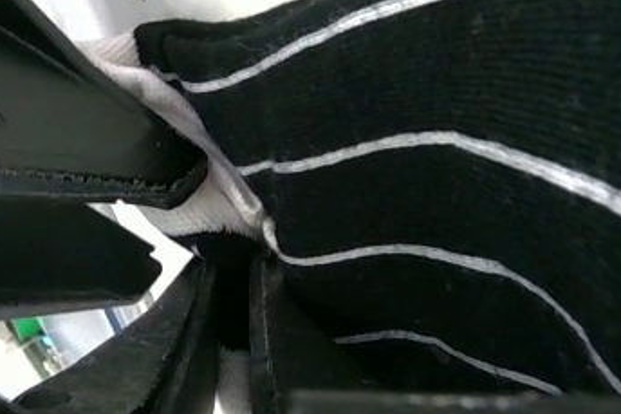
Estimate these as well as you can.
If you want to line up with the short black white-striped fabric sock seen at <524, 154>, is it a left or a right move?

right

